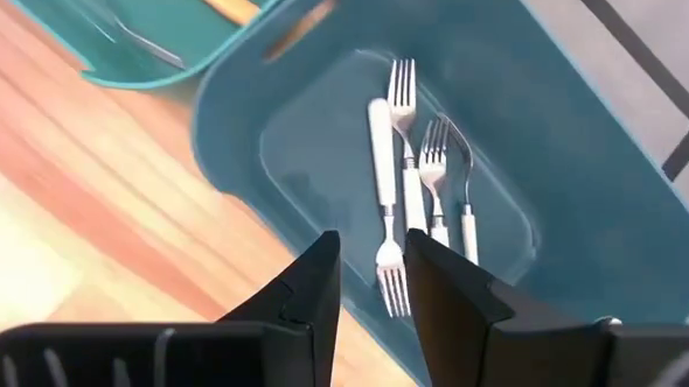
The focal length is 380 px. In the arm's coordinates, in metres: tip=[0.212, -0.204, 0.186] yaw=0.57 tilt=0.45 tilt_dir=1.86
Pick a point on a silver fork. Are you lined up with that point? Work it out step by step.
Silver fork: pixel (402, 89)
Spot straight below the gripper: (320, 221)
Error right in the picture ≈ 0.064 m
Error up in the picture ≈ 0.105 m
Picture right, in the arm's axes = (cos(yaw), sin(yaw)) = (cos(0.57), sin(0.57)) = (0.842, 0.540)
Picture up, in the arm's axes = (-sin(yaw), cos(yaw)) = (-0.540, 0.842)
Move = error right · picture right + error up · picture up = 0.064 · (0.842, 0.540) + 0.105 · (-0.540, 0.842) = (-0.003, 0.123) m
Goal = tip + move = (0.212, -0.204) + (-0.003, 0.123) = (0.209, -0.081) m
Length of the move = √((-0.003)² + 0.123²) = 0.123 m
Lined up (within 0.02 m)? 0.123 ≥ 0.02, so no
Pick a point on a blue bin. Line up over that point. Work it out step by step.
Blue bin: pixel (591, 240)
Spot straight below the gripper: (320, 221)
Error right in the picture ≈ 0.192 m
Error up in the picture ≈ -0.013 m
Picture right, in the arm's axes = (cos(yaw), sin(yaw)) = (cos(0.57), sin(0.57)) = (0.842, 0.540)
Picture up, in the arm's axes = (-sin(yaw), cos(yaw)) = (-0.540, 0.842)
Move = error right · picture right + error up · picture up = 0.192 · (0.842, 0.540) + (-0.013) · (-0.540, 0.842) = (0.169, 0.093) m
Goal = tip + move = (0.212, -0.204) + (0.169, 0.093) = (0.381, -0.111) m
Length of the move = √(0.169² + 0.093²) = 0.193 m
Already lined up (within 0.02 m)? 0.193 ≥ 0.02, so no
